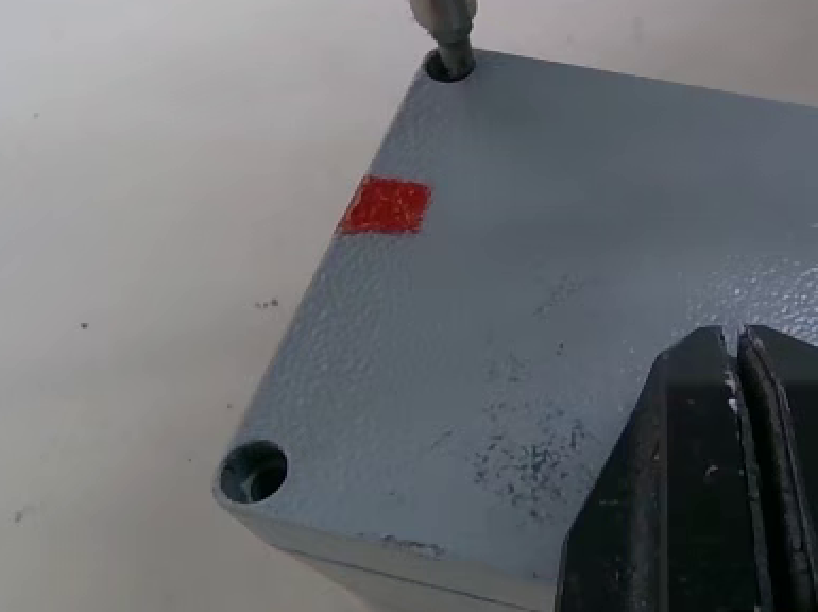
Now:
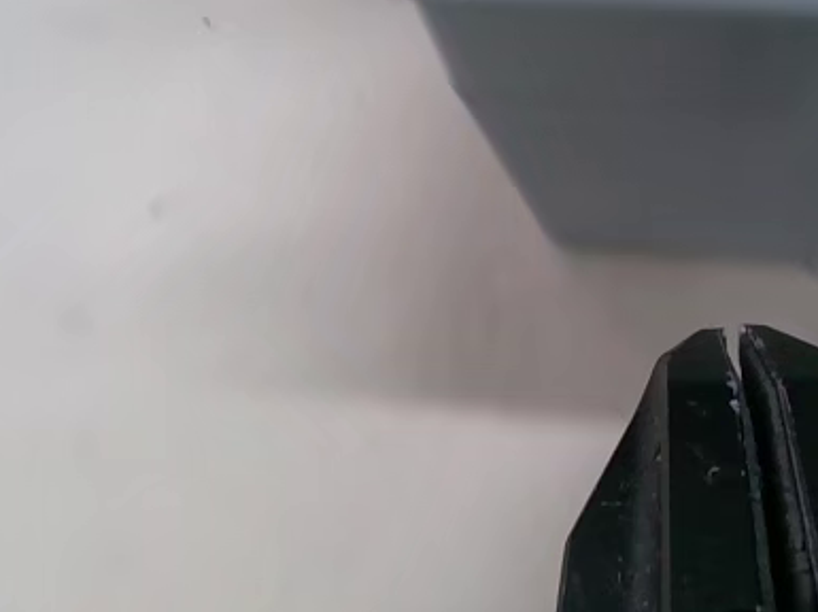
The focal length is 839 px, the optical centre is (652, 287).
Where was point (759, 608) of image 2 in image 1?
on the gripper
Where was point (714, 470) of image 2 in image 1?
on the gripper
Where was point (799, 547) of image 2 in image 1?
on the gripper
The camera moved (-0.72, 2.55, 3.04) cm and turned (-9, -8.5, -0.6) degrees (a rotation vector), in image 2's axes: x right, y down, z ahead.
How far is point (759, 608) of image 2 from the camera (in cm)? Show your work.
Match in image 1: it moves with the camera, so can't triangulate
Depth ≈ 5.7 cm
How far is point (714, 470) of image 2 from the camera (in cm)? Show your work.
Match in image 1: it moves with the camera, so can't triangulate
Depth ≈ 6.7 cm
